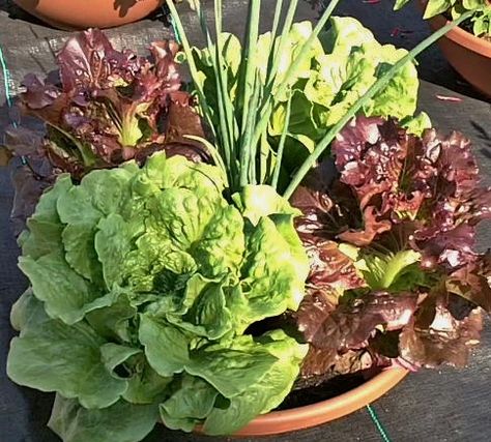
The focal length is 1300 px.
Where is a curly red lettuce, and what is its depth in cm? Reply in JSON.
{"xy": [112, 105], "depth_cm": 134.9}
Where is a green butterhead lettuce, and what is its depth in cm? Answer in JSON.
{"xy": [156, 300], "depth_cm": 118.6}
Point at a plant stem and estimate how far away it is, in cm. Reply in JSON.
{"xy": [365, 101], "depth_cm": 122.5}
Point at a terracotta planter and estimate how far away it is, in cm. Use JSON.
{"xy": [323, 408], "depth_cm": 124.1}
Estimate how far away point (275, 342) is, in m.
1.205
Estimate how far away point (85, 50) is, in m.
1.399
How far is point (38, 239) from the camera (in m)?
1.233
